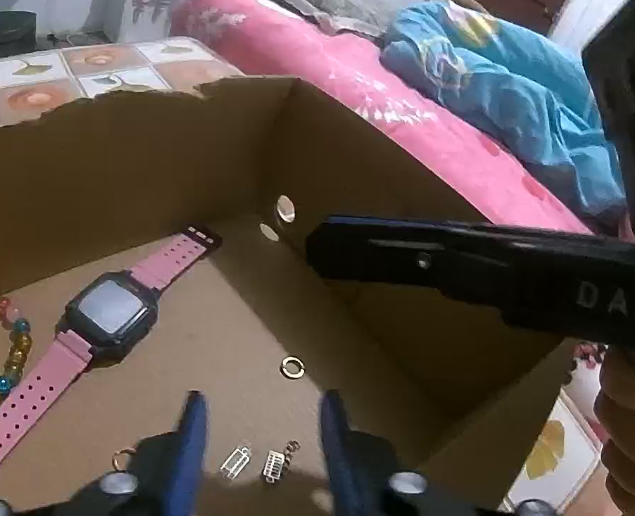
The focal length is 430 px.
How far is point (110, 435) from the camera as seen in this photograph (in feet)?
0.57

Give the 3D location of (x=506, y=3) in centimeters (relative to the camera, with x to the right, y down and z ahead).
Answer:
(132.2, -173.6, 236.8)

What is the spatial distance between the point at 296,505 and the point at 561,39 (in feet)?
9.85

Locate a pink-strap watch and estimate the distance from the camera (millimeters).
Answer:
(110,318), 202 millimeters

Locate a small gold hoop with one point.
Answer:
(122, 460)

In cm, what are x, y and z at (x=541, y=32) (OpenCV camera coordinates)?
(149.4, -149.2, 228.2)

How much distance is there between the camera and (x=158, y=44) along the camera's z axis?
0.52m

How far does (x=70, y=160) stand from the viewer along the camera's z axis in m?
0.18

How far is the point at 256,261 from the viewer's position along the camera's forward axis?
0.29 m

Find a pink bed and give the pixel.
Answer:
(332,61)

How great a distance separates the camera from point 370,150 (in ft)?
0.81

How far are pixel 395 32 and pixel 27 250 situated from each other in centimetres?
76.4

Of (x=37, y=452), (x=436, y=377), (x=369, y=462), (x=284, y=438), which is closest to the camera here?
(x=369, y=462)

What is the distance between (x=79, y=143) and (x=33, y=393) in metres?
0.12

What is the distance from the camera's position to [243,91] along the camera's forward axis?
240mm

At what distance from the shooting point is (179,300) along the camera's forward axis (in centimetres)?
24.5

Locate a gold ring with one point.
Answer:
[293,367]

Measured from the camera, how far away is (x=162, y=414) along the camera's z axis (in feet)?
0.63

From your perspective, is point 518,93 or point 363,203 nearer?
point 363,203

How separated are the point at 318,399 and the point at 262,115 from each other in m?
0.18

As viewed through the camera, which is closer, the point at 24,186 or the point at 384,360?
the point at 24,186

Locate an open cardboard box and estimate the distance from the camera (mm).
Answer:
[36, 181], 176 mm
